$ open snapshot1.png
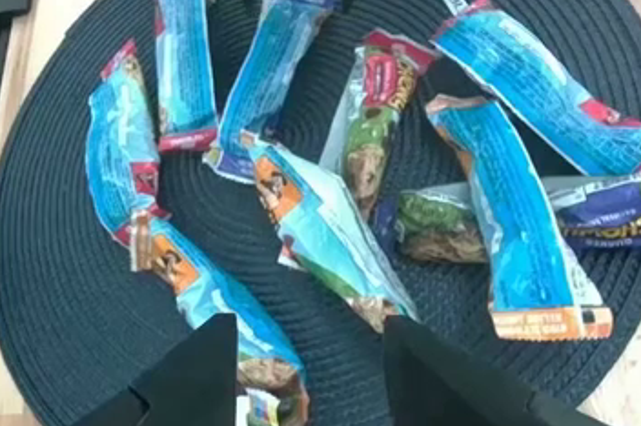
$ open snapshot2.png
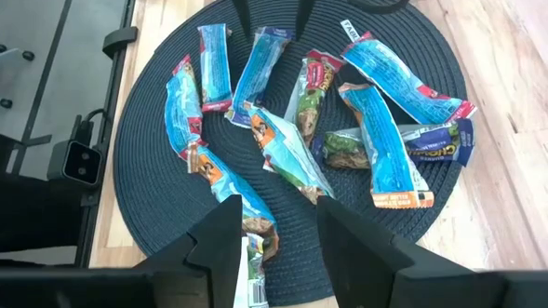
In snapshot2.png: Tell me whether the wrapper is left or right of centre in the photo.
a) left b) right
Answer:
b
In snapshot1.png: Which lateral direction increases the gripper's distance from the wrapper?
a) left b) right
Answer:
a
